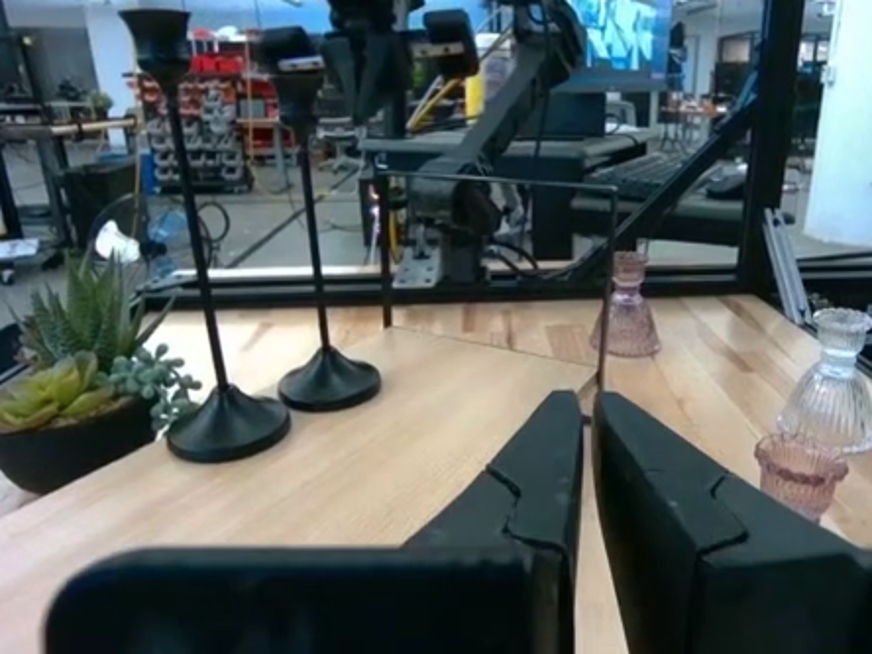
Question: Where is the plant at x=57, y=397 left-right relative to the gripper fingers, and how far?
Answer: Left by 11.8 in

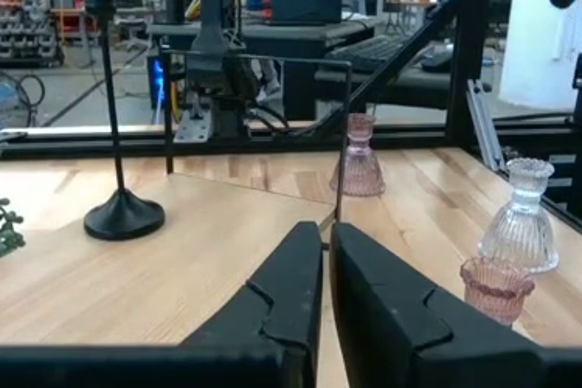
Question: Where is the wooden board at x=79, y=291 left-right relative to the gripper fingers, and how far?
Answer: Left by 6.0 in

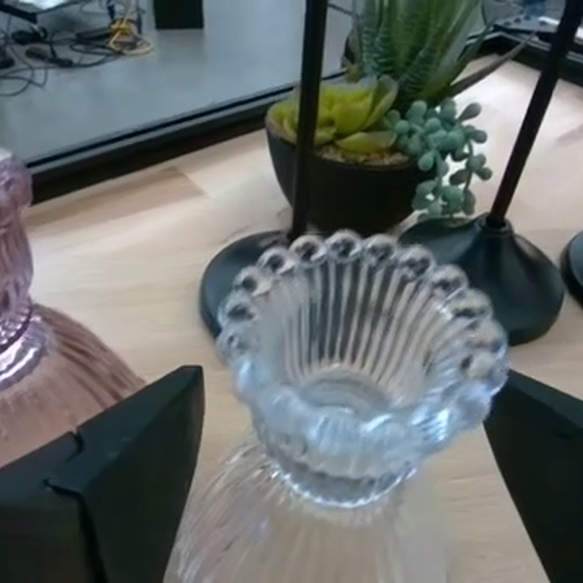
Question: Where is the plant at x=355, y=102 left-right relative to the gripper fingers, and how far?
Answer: Right by 0.7 in

